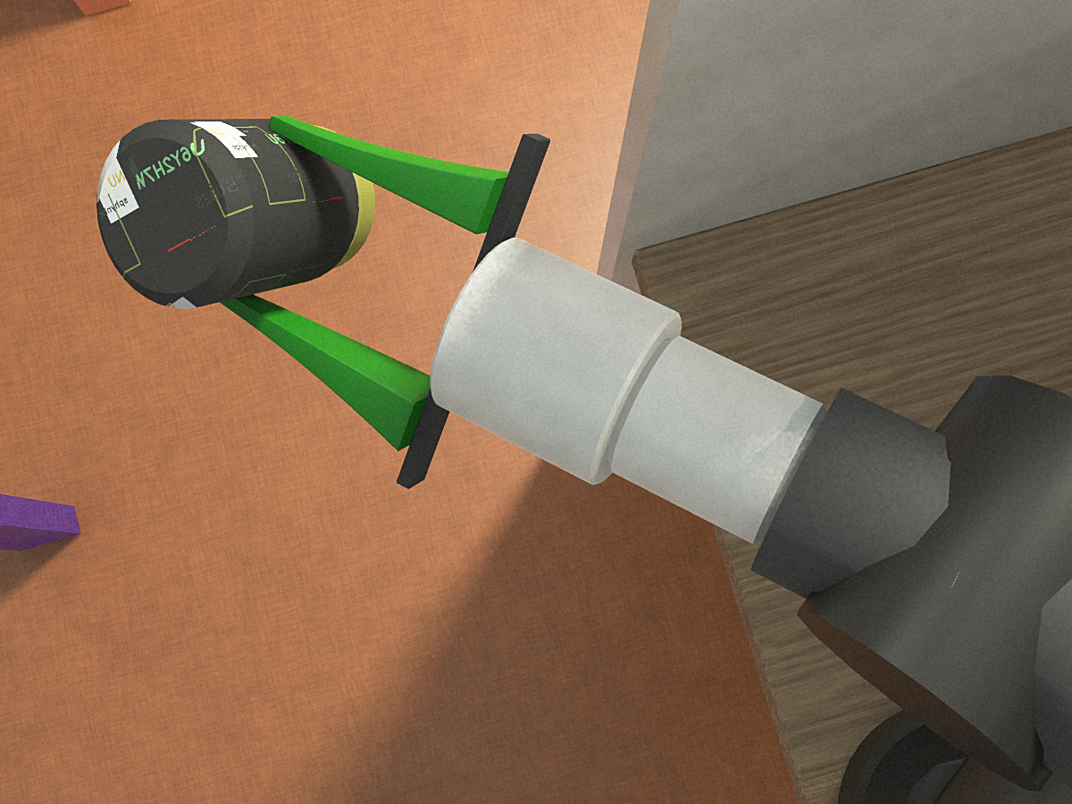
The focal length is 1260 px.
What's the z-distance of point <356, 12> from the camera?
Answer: 155.5 cm.
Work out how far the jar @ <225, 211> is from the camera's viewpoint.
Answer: 41.2 cm.
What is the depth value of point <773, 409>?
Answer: 39.6 cm.
